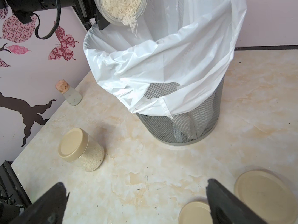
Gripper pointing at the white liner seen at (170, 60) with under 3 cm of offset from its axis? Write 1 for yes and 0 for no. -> 0
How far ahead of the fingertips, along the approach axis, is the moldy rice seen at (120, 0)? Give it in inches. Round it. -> 8
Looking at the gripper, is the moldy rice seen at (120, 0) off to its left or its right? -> left
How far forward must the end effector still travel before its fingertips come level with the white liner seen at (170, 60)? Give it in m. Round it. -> 0.12
